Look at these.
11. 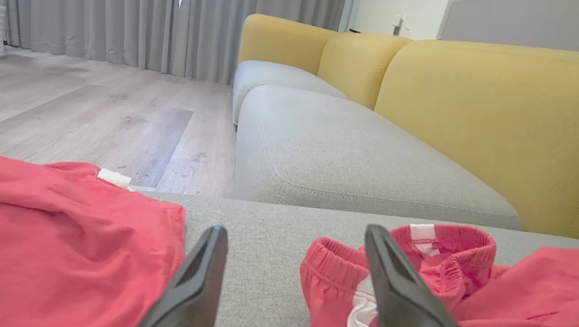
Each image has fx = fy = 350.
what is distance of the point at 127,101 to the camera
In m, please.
2.23 metres
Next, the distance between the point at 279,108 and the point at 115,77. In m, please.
2.25 metres
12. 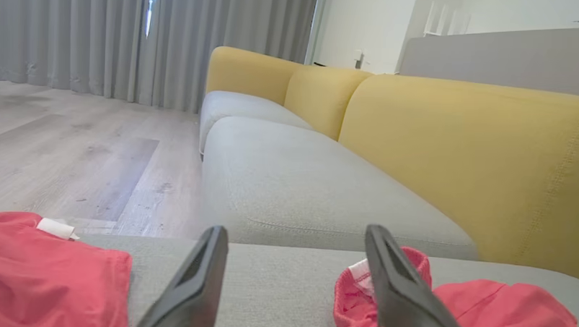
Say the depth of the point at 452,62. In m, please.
1.53 metres
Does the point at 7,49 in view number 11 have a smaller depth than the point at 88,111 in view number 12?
No
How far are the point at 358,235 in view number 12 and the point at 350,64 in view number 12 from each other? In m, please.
2.12 metres
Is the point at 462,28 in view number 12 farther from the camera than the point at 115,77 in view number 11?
No
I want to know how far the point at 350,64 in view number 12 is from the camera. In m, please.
2.57 metres
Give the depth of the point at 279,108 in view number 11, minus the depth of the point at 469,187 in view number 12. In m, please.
0.22 metres
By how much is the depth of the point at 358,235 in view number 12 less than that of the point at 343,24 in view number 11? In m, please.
2.89 metres
